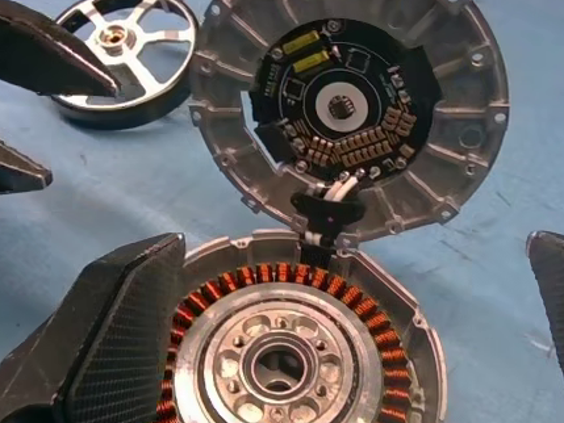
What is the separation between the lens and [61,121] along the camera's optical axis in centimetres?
26.8

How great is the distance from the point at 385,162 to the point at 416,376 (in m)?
0.068

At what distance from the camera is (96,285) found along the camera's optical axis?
0.256 ft

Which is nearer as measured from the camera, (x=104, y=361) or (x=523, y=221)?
(x=104, y=361)

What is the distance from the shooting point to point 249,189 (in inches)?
6.95

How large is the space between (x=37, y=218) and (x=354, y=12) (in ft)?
0.542

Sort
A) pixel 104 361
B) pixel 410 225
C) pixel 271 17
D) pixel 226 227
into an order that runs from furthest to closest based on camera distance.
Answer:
pixel 226 227 → pixel 410 225 → pixel 271 17 → pixel 104 361

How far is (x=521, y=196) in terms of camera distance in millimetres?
256

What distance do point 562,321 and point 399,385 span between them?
0.246 ft

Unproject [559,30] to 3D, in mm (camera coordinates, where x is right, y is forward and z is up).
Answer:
(202, 365, 132)

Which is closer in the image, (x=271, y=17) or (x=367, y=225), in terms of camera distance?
(x=271, y=17)

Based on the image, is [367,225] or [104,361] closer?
[104,361]

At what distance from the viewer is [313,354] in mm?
165

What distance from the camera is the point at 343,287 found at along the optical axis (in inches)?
7.13

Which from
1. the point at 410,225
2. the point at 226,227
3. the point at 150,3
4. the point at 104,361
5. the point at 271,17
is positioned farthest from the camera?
the point at 150,3

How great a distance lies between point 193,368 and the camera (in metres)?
0.160

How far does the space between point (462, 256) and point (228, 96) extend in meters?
0.131

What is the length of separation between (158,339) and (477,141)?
0.101 metres

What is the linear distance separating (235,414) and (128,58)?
186mm

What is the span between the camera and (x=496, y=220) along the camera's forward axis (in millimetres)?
244

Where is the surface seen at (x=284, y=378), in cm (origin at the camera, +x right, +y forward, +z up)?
(0.1, 16.4, -5.2)

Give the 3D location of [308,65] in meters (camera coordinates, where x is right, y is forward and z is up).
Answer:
(0.008, 0.151, 0.043)

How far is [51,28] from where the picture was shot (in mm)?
179
